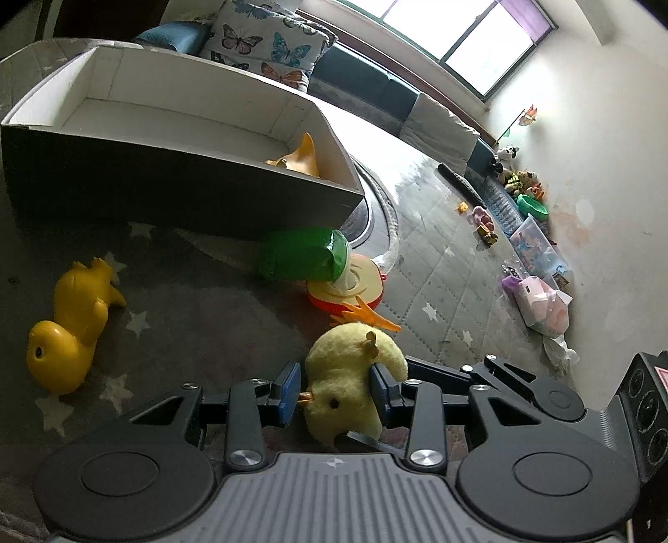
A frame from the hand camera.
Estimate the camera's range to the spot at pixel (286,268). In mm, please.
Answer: 209 millimetres
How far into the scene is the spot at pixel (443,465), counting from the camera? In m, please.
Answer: 0.059 metres
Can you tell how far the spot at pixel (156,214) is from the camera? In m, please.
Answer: 0.187 metres
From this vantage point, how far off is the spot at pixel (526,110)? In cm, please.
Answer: 199.8 centimetres
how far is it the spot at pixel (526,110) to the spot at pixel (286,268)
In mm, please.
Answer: 2937 millimetres
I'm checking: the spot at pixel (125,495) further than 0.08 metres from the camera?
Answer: no
